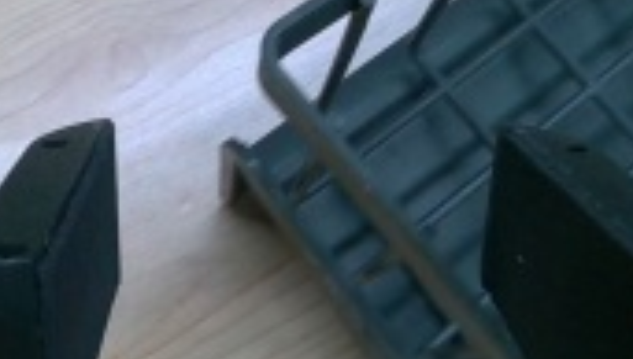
In this photo, of pixel (175,164) and pixel (564,327), the more distant one is pixel (175,164).
The camera sees pixel (612,9) at a depth of twenty-three centimetres.
The straight-line distance between pixel (564,327) and pixel (297,279) is thirteen centimetres.
Pixel (297,279) has a depth from the camera of twenty-one centimetres.
distance from pixel (253,305) to pixel (175,164) is roughly four centimetres
Seen from the camera, pixel (253,305) lies at a depth of twenty-one centimetres.
The distance from the camera to pixel (131,101) is twenty-one centimetres.
Measured from the camera, pixel (327,320) is twenty-one centimetres away.
